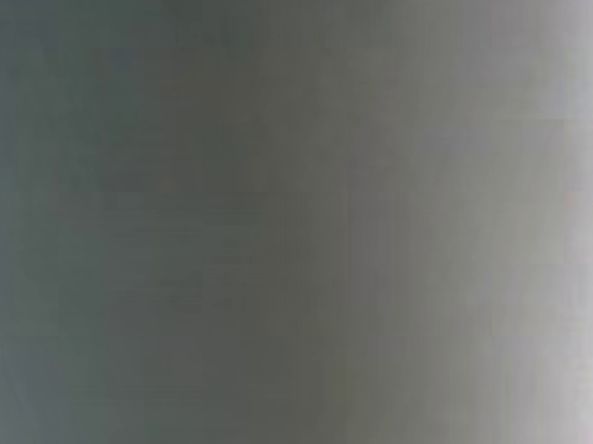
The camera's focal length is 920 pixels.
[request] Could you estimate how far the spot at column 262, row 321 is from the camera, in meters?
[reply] about 0.042 meters
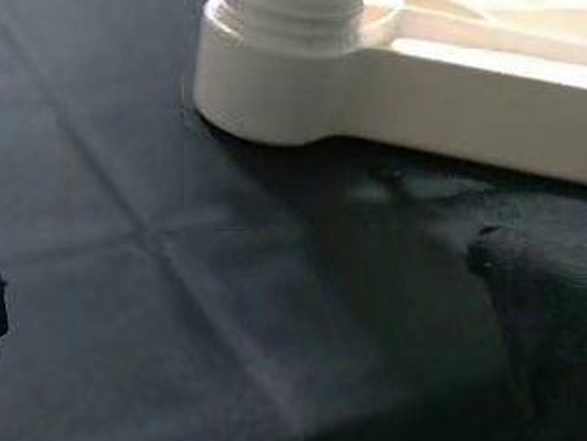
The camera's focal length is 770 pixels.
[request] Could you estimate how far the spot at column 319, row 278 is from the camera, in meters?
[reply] about 0.217 meters
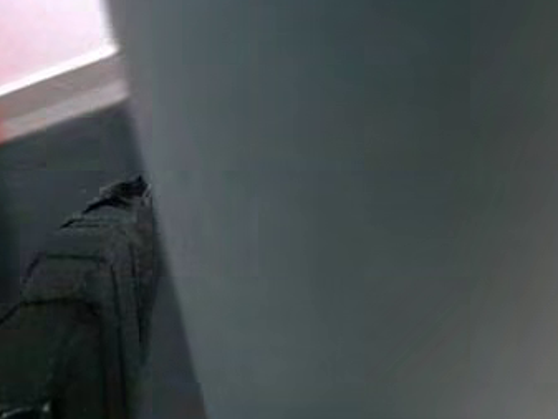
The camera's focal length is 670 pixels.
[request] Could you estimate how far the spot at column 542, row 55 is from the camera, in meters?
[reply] about 0.038 meters
